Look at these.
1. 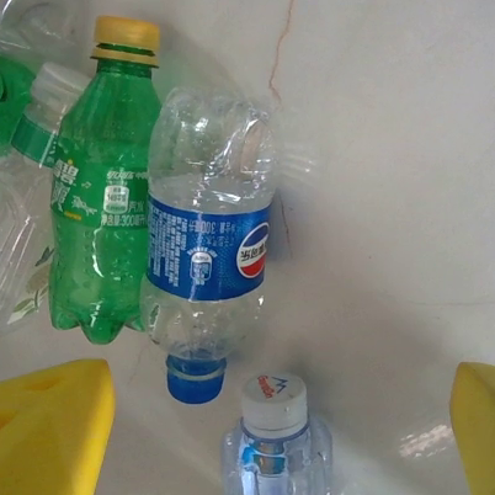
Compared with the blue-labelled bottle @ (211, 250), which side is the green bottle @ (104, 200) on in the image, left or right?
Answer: left
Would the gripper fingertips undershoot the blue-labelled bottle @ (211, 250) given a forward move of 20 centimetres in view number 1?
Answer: No
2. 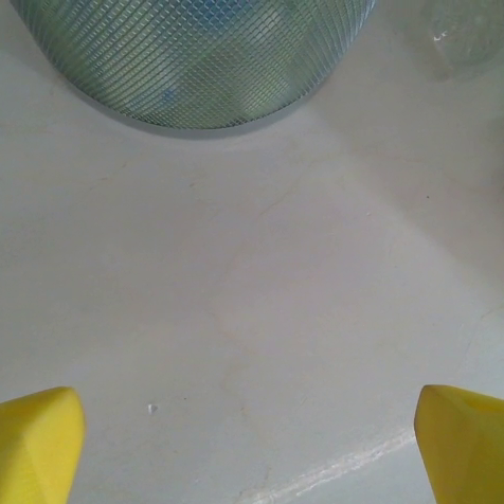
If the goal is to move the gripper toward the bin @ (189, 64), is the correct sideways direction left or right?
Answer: left
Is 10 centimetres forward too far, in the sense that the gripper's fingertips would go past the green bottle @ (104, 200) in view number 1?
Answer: No
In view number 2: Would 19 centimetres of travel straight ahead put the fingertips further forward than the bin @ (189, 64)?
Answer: Yes
